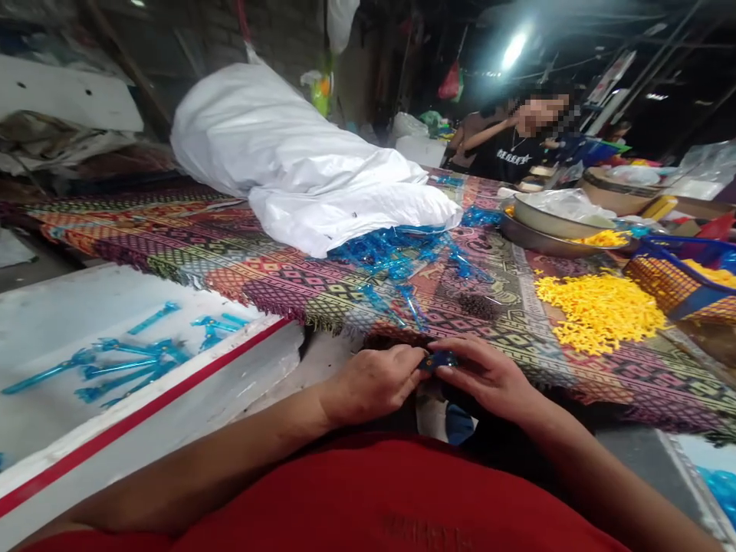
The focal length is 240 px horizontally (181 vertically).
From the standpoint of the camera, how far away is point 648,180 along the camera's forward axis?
2.921 feet

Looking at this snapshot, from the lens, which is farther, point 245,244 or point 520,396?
point 245,244

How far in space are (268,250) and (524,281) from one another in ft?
1.855

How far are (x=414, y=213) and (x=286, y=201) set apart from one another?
27.4 cm

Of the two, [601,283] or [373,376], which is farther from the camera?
[601,283]

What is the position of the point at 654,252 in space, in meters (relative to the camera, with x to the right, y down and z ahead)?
(0.650, -0.072, 0.497)

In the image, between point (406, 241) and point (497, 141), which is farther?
point (497, 141)

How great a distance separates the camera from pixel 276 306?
0.428 meters

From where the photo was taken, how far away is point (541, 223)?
0.549 metres

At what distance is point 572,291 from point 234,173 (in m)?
0.731

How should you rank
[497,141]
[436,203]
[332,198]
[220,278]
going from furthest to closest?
[497,141], [436,203], [332,198], [220,278]

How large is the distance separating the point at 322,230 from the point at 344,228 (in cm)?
4.6

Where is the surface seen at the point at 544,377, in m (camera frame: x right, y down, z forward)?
(0.254, 0.195, 0.330)

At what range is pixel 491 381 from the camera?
231 millimetres

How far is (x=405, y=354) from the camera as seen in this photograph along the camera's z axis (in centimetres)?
25.0

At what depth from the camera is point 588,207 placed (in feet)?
1.760

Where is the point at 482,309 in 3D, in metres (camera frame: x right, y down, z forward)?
(0.208, 0.080, 0.422)

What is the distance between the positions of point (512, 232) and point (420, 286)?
1.323 ft

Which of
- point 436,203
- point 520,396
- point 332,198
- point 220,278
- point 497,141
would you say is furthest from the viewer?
point 497,141

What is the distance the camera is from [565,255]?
1.995 ft

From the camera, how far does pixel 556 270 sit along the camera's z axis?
0.576 meters

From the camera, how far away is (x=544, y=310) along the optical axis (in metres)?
0.445

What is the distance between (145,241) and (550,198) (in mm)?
892
